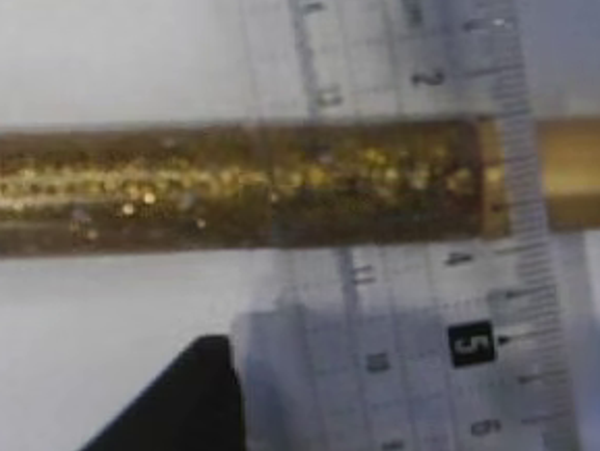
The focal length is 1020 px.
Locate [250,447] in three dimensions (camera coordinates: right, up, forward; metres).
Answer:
(-0.006, -0.028, 0.135)

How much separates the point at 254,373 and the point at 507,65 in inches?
1.98

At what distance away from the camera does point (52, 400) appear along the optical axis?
5.38 inches

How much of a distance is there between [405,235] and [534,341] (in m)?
0.024

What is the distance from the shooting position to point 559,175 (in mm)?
115

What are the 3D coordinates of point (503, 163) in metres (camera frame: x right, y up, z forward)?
(0.023, 0.007, 0.114)

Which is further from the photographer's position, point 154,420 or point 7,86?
point 7,86

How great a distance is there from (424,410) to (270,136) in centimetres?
4.1

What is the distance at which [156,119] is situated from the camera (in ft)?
0.418

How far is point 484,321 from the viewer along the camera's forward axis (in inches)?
5.04

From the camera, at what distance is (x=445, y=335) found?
0.129 meters

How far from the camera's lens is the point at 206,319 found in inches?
5.23

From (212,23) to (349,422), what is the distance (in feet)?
0.174

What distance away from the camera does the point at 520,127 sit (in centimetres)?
11.6

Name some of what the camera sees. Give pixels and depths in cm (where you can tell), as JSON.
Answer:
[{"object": "gold glitter glue pen", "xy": [150, 192], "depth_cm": 11.6}, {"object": "clear ruler", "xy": [399, 102]}]

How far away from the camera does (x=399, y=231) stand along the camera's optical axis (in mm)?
118
